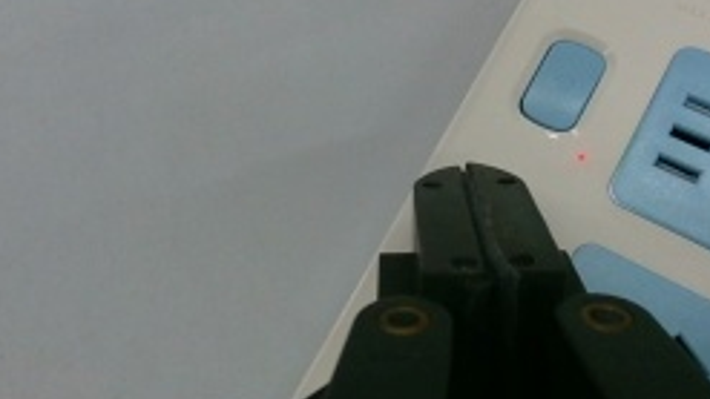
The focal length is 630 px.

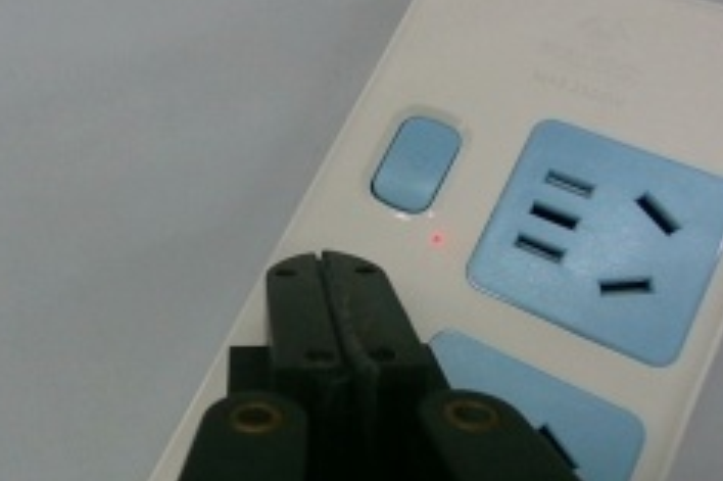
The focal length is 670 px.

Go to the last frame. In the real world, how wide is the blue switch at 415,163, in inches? ~0.4 inches
